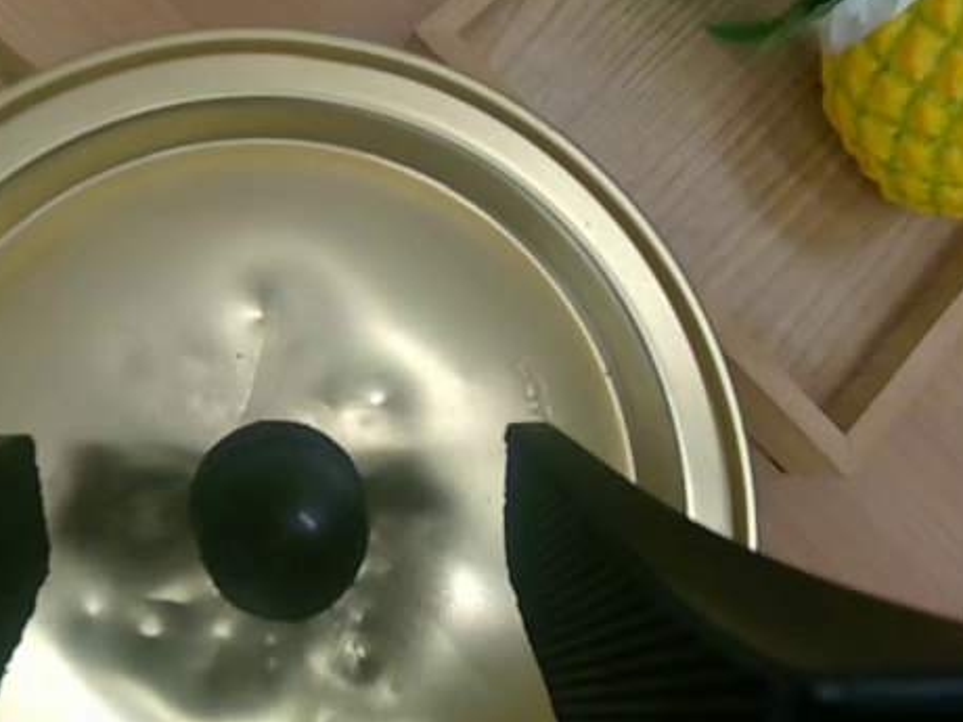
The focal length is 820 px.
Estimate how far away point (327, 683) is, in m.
0.129
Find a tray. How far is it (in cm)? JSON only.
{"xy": [840, 294], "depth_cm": 23.1}
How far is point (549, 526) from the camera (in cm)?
10.1
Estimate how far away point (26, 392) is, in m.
0.132
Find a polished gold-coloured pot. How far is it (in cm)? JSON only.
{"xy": [189, 237], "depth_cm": 14.0}
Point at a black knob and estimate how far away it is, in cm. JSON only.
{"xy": [277, 492], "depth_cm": 10.7}
